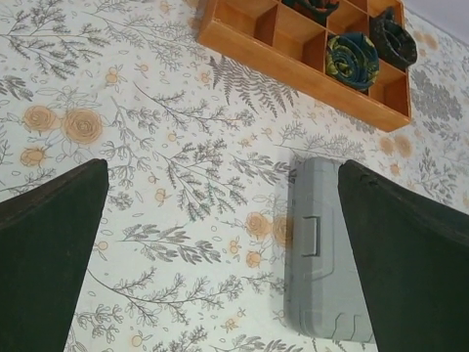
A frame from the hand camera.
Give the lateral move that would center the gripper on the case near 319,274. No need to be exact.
10 cm right
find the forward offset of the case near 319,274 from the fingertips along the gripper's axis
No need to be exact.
~5 cm
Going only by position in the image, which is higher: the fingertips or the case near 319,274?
the fingertips
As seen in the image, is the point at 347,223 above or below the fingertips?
below
